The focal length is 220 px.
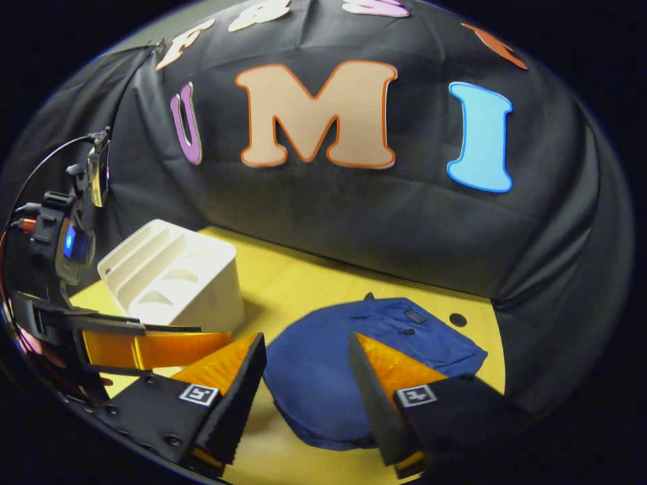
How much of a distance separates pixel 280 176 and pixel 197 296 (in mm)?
372

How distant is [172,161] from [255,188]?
316 millimetres

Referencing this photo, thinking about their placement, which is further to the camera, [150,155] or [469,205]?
[150,155]

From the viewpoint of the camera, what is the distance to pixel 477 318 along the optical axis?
0.425m

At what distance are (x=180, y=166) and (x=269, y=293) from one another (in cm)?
52.5

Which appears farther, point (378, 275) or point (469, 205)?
point (378, 275)

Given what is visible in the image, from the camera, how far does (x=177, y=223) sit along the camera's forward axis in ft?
2.080

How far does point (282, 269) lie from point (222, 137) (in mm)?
452

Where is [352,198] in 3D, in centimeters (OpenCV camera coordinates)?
(6.5, -11.2, 47.3)

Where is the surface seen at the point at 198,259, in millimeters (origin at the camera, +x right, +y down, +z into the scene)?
(-234, 34, 356)

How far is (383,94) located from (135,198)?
0.814 m

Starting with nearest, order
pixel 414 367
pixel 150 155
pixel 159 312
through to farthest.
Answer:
pixel 414 367, pixel 159 312, pixel 150 155

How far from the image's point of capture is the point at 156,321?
0.234 m

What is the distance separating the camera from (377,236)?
50.5cm

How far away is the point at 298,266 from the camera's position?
2.033 feet

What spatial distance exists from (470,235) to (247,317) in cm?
52.9

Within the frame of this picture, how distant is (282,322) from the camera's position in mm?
421

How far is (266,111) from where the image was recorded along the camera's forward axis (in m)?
0.393

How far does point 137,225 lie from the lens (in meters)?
0.595

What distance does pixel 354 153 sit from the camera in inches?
16.01

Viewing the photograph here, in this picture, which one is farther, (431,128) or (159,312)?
(431,128)

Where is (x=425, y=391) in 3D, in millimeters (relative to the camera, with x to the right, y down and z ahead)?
(43, 68, 60)

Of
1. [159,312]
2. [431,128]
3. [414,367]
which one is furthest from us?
[431,128]
